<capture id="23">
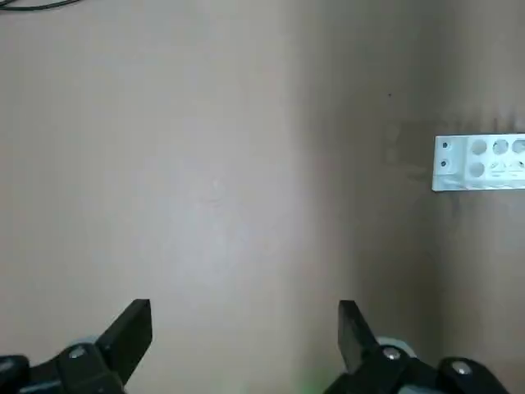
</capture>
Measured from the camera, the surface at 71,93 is five hundred fifty-three millimetres away.
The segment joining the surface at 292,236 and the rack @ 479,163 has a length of three hundred fifty-nine millimetres.
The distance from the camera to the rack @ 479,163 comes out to five hundred sixty-three millimetres.
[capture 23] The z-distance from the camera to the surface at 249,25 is five hundred twenty-nine millimetres.
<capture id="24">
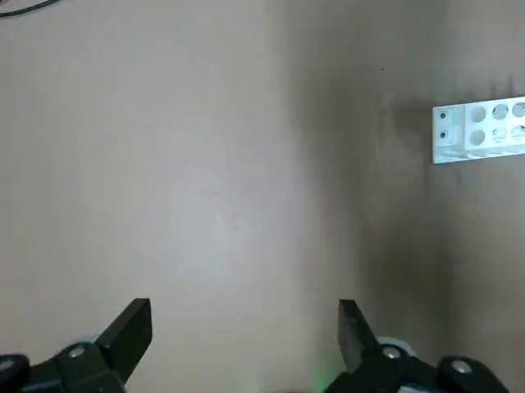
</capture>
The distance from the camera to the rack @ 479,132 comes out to four hundred seventy millimetres.
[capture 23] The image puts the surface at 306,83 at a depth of five hundred forty-nine millimetres.
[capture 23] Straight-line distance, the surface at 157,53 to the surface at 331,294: five hundred forty-six millimetres.
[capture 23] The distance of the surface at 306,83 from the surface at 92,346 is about five hundred twenty-eight millimetres.
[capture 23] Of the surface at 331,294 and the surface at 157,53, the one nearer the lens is the surface at 157,53.
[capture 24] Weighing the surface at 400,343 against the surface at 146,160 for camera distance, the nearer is the surface at 146,160.
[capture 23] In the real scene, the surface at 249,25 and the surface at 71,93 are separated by three hundred thirty-three millimetres, point to point.
